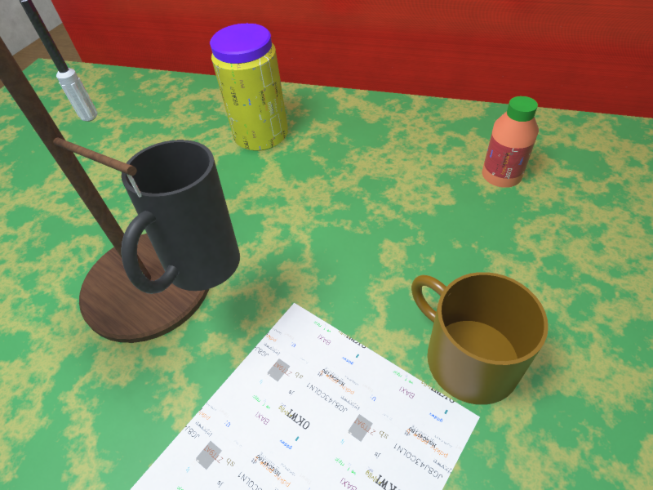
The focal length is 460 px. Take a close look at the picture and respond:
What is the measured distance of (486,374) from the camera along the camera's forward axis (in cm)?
36.1

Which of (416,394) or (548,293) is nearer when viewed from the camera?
(416,394)

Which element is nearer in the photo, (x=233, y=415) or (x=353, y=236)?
(x=233, y=415)

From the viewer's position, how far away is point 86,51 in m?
0.965

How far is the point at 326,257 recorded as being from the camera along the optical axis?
20.69 inches

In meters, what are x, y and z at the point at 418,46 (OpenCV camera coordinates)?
(0.153, -0.329, 0.763)

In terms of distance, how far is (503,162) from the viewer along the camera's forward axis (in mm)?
550

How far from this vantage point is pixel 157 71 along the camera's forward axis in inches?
32.05

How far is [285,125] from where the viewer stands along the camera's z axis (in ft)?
2.135

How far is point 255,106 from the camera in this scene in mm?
593

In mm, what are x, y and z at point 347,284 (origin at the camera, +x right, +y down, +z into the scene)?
(23, 43, 500)

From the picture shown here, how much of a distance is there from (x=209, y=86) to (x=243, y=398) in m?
0.549

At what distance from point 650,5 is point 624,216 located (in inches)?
12.83

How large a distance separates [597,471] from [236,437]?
30.1cm

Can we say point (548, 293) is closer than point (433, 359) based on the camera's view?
No

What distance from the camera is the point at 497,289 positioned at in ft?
1.338

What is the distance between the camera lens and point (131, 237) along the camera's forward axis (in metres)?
0.307

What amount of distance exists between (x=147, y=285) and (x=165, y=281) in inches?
0.89

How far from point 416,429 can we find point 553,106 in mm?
627

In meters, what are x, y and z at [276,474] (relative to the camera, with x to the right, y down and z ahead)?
(-0.042, 0.192, 0.385)

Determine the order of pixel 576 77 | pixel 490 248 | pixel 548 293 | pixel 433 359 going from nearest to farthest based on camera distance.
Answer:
pixel 433 359, pixel 548 293, pixel 490 248, pixel 576 77

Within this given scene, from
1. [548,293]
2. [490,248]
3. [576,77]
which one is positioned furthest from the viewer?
[576,77]

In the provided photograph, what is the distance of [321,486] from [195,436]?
12.0 cm
